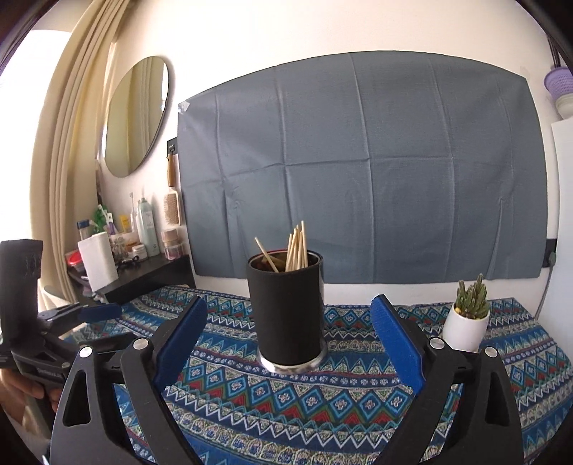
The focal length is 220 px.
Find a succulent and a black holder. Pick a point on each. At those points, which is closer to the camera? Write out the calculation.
Succulent: pixel (468, 297), depth ≈ 23.0 cm
Black holder: pixel (287, 304), depth ≈ 26.2 cm
Depths: 23.0 < 26.2
Closer: succulent
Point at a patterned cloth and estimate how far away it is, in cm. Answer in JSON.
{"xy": [237, 412], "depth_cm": 20.7}
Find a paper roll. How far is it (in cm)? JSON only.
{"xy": [98, 262], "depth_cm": 45.4}
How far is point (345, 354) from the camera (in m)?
0.302
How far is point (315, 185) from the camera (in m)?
0.514
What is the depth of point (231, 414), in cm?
20.3
